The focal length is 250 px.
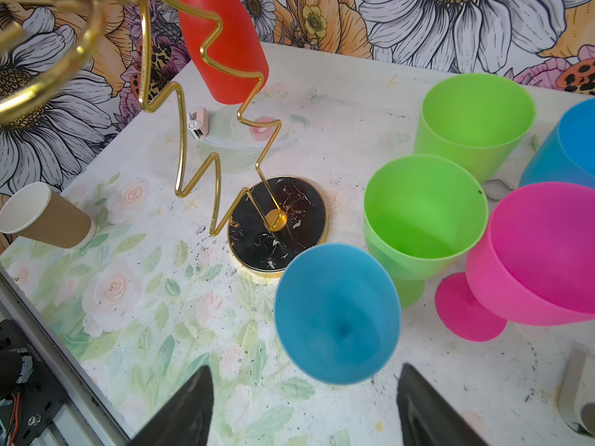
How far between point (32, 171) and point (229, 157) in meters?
0.436

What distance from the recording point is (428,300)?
29.7 centimetres

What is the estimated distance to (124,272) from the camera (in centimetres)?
41.8

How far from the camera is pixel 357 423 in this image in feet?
0.843

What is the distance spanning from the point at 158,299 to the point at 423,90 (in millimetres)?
556

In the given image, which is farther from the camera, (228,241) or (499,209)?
(228,241)

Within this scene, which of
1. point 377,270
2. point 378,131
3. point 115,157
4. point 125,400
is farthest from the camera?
point 115,157

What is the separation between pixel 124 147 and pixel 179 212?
259mm

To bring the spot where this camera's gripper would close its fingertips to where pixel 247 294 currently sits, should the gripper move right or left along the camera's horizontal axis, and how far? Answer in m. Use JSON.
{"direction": "left", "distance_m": 0.073}

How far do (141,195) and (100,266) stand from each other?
0.137m

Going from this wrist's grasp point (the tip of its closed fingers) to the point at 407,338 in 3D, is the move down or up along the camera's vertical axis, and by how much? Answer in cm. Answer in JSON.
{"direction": "down", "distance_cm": 7.2}

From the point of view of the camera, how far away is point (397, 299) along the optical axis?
0.496ft

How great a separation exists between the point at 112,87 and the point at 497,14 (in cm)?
77.7

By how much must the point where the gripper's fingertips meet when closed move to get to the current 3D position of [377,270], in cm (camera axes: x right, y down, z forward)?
(5.4, -2.4, 7.8)

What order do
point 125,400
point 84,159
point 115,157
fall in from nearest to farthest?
point 125,400
point 115,157
point 84,159

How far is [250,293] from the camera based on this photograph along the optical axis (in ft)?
1.156

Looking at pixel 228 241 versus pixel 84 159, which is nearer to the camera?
pixel 228 241

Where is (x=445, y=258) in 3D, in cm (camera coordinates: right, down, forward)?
(9.6, 2.2, 15.8)

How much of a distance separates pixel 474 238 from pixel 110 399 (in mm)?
455

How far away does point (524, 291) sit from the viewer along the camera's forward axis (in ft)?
0.466

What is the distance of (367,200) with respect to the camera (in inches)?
7.77

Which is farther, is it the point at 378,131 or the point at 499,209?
the point at 378,131

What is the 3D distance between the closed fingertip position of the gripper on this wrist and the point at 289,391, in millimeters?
234

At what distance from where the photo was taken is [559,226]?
0.593 feet

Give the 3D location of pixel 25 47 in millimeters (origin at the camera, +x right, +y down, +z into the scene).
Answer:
(-499, -302, 494)

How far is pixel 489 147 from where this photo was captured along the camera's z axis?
18.7 centimetres

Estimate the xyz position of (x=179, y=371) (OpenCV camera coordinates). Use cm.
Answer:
(-15.5, 18.4, 32.5)
